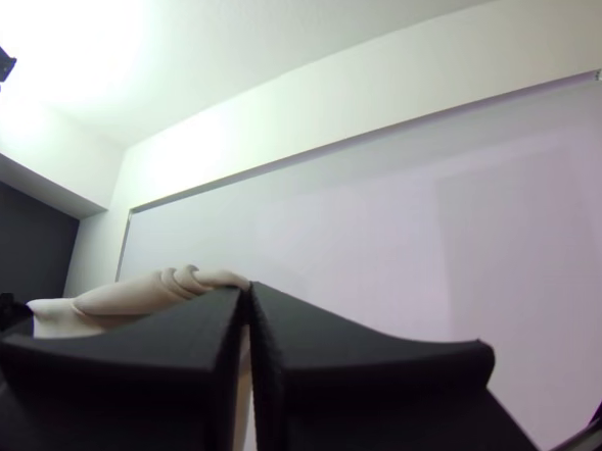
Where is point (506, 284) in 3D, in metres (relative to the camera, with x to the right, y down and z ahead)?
(0.452, 0.134, 0.666)

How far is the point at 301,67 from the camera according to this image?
119.0 centimetres

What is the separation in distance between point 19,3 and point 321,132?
4.183 ft

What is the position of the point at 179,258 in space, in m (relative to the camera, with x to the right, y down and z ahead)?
(-0.427, 0.122, 1.188)

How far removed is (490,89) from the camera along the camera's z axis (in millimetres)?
801

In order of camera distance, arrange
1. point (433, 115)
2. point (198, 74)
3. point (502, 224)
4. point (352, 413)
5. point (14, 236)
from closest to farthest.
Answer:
point (352, 413), point (502, 224), point (433, 115), point (198, 74), point (14, 236)

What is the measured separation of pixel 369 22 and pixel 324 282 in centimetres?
81.5

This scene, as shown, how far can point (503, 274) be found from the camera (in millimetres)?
676

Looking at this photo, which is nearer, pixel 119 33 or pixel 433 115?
pixel 433 115

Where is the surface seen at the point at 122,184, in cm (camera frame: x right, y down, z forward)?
(-89.3, -20.1, 159.1)

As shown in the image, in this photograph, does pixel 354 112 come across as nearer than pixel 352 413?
No

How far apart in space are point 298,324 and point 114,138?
1.86 m

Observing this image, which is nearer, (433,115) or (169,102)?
(433,115)

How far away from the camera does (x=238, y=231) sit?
109.6 centimetres

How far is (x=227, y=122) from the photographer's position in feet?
4.30

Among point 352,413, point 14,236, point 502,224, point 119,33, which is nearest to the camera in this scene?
point 352,413

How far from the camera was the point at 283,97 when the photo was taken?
47.16 inches

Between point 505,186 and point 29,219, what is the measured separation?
7.068ft

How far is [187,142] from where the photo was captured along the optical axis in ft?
4.62

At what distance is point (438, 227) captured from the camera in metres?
0.79

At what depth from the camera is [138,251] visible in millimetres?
1334

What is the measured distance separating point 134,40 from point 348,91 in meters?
0.81

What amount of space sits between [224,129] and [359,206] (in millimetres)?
680
